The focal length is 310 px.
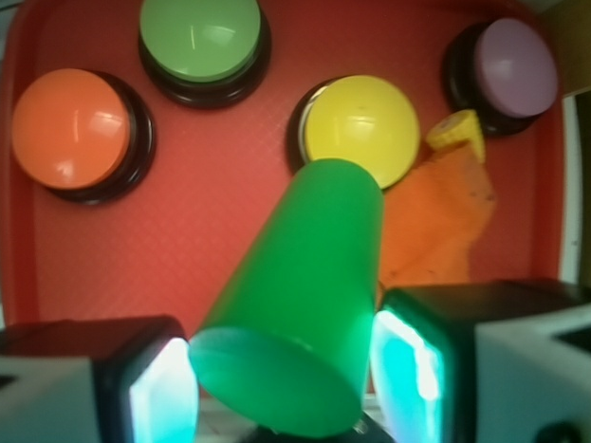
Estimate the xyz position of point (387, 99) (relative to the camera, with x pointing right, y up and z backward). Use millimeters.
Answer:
(53, 71, -181)

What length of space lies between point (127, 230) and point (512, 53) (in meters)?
0.28

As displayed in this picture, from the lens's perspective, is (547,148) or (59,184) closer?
(59,184)

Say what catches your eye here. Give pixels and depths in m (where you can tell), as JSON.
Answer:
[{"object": "green button", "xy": [201, 31], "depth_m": 0.170}, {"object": "solid green cylinder", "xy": [304, 296]}]

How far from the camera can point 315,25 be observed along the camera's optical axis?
0.21 metres

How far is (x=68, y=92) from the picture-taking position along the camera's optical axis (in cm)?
16.1

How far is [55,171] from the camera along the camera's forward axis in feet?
0.53

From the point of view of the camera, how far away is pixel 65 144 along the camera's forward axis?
6.36 inches

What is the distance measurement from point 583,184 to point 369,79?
0.23 meters

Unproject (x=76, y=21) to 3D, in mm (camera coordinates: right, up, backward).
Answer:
(-145, 133, -187)

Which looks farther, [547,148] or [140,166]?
[547,148]

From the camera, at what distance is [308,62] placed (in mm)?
213

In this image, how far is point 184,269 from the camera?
0.21 meters

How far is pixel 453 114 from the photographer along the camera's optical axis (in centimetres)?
21.2

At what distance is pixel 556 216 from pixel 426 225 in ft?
0.39

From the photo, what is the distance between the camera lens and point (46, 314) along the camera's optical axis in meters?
0.19

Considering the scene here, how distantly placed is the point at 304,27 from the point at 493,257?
219 mm
